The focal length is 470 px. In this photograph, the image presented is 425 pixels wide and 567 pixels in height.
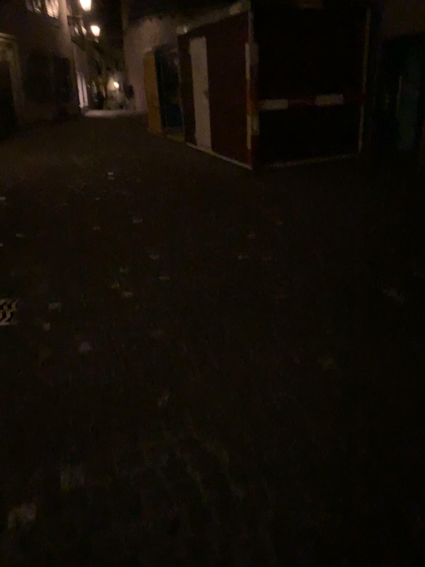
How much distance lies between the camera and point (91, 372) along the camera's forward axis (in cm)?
248

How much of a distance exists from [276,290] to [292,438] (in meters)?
1.46

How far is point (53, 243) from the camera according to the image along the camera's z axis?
4648mm

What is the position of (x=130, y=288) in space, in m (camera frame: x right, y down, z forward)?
(-0.60, 0.08, 3.48)

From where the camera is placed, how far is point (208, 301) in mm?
3178

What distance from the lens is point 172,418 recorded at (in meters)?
2.09

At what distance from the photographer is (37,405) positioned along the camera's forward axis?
2.24 metres

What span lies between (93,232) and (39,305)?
1702 millimetres

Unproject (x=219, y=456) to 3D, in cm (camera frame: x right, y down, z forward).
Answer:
(3, 71, 187)

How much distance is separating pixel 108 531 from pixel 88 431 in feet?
1.73

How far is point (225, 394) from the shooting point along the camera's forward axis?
87.8 inches

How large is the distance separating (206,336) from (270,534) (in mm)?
1317

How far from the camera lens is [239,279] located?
11.5 ft

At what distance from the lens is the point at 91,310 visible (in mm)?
3182

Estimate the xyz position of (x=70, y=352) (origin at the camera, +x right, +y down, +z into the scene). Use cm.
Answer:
(-80, 43, 269)

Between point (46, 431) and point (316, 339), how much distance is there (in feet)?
4.81

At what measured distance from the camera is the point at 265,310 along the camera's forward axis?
300cm
